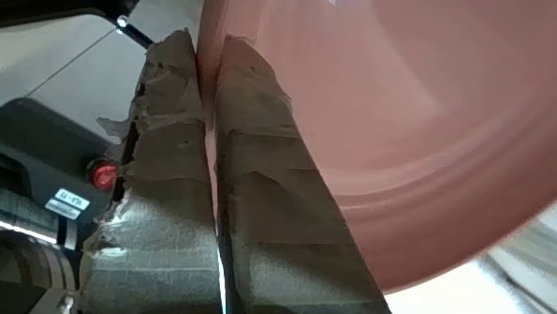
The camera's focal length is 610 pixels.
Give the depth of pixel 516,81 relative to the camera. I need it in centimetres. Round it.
roughly 23 centimetres
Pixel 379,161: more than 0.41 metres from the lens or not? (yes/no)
no
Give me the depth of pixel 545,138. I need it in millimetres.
roughly 232 millimetres
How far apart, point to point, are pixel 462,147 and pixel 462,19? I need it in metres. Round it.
roughly 0.05 metres
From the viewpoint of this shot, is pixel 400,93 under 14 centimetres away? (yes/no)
no
